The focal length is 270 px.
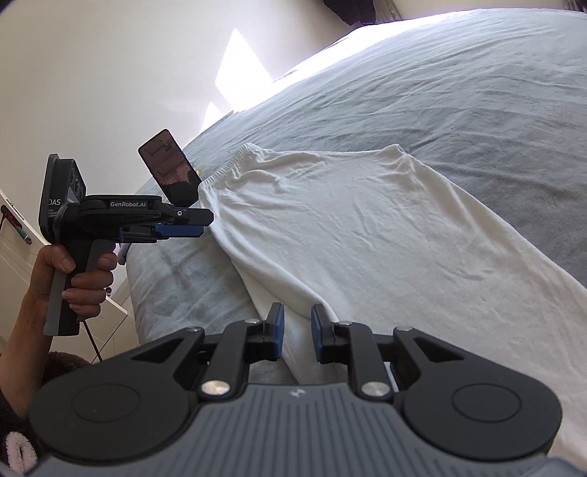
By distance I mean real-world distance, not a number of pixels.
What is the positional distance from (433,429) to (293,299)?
14.4cm

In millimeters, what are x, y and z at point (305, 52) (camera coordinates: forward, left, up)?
(1787, -76, 1519)

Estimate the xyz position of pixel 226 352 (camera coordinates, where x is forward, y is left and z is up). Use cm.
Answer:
(7.5, 2.0, -3.2)

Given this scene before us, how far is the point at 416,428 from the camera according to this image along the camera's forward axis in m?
0.04

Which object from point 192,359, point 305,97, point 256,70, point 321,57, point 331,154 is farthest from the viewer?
point 256,70

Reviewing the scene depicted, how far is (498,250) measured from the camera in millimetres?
126

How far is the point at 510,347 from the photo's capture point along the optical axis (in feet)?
0.30

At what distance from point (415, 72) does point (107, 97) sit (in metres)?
1.70

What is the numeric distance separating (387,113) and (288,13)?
211.2cm

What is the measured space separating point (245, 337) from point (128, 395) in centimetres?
4.7

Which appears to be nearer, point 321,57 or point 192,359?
point 192,359

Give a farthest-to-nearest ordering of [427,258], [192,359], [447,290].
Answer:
[427,258], [447,290], [192,359]

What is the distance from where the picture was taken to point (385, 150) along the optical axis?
10.01 inches

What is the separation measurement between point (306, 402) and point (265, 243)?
0.683 ft

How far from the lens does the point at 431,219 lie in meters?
0.17

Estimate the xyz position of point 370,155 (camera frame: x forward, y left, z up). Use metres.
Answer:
(0.264, -0.077, 0.090)

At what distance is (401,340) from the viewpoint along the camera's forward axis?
80mm

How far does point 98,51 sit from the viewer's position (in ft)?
3.42

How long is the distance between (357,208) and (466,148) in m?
0.12

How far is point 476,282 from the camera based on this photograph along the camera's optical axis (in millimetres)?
125

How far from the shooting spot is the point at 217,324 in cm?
21.6

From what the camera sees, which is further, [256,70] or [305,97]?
[256,70]

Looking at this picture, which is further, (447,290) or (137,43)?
(137,43)
